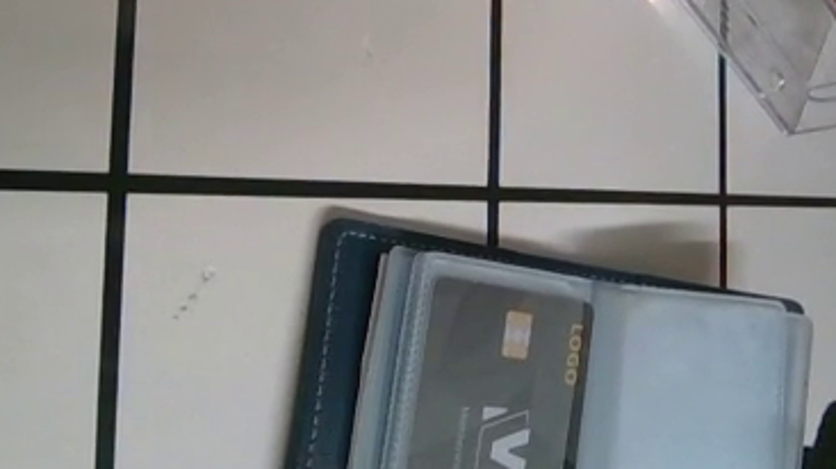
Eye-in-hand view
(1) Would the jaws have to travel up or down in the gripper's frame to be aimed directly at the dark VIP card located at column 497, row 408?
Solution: down
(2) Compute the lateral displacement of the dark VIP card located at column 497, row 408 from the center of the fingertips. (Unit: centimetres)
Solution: right 3.0
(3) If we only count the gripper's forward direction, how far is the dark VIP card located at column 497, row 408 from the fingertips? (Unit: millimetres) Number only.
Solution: 91
